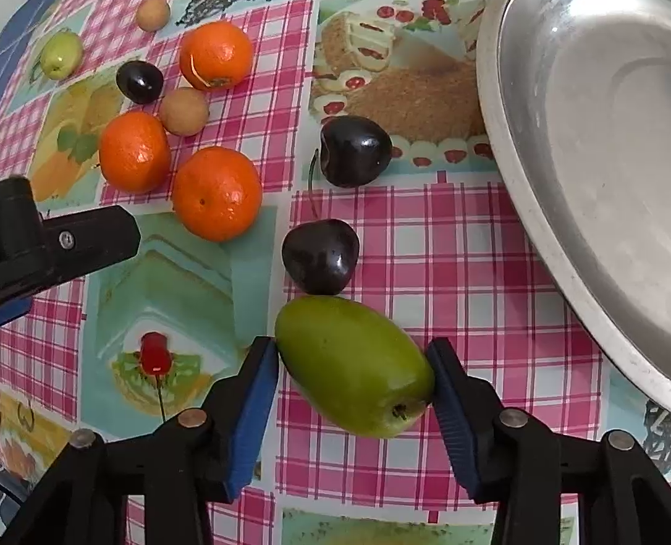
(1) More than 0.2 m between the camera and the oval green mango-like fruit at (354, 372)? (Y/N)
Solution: N
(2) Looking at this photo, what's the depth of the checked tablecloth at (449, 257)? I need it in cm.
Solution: approximately 13.1 cm
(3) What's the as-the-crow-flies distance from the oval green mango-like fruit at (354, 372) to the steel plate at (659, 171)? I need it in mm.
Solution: approximately 148 mm
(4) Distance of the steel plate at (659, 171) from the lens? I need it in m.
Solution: approximately 0.111 m
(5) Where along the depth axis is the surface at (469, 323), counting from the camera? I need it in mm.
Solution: approximately 125 mm
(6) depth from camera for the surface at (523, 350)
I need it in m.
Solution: approximately 0.118 m
